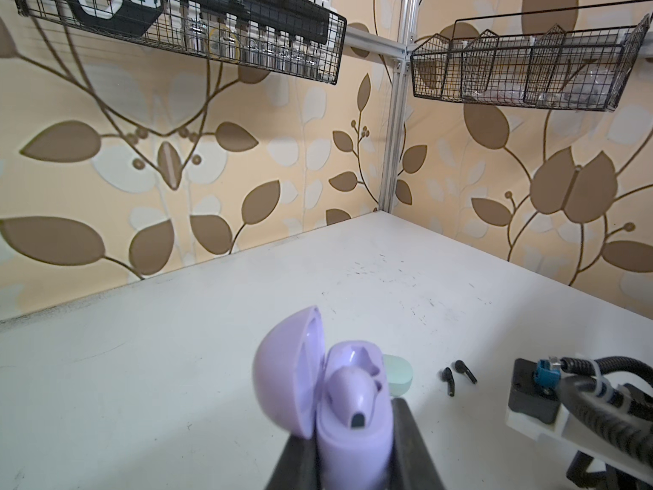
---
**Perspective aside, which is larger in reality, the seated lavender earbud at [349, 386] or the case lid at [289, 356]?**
case lid

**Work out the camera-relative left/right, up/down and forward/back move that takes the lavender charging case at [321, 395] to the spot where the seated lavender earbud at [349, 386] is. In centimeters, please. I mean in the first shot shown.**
right by 0.8; up by 0.5; back by 0.6

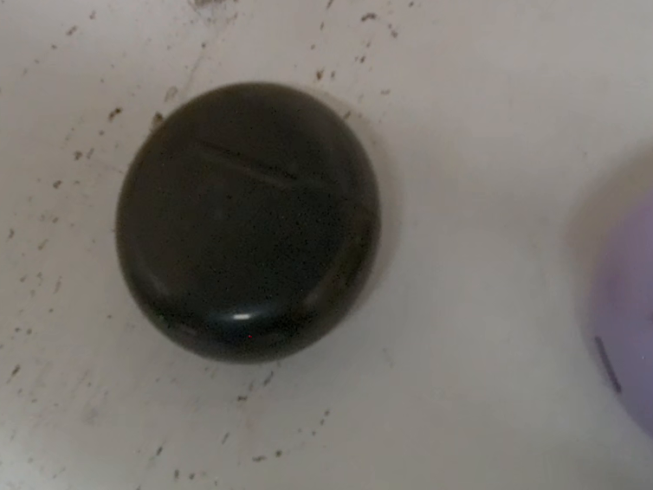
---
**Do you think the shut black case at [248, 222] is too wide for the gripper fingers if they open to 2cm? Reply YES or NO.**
YES

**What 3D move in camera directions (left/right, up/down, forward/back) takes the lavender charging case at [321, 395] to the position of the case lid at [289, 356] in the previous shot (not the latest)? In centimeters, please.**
left by 0.8; up by 1.0; back by 0.1

